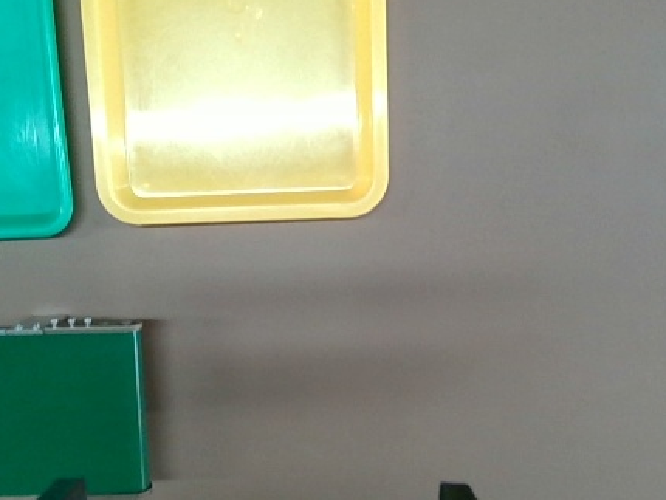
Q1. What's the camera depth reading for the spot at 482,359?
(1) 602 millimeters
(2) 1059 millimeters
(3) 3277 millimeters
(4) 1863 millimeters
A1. (1)

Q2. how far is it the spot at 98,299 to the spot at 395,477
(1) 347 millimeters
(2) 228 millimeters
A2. (1)

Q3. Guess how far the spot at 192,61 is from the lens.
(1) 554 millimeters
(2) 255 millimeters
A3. (1)

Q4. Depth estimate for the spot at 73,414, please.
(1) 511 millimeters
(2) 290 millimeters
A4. (1)

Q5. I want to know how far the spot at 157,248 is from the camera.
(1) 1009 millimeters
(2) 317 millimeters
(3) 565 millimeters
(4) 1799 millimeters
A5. (3)

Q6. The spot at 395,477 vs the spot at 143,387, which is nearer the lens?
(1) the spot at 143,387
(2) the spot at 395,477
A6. (1)

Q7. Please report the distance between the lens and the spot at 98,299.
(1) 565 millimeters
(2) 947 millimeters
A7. (1)

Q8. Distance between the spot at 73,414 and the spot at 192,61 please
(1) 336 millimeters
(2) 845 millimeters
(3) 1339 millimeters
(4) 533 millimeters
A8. (1)

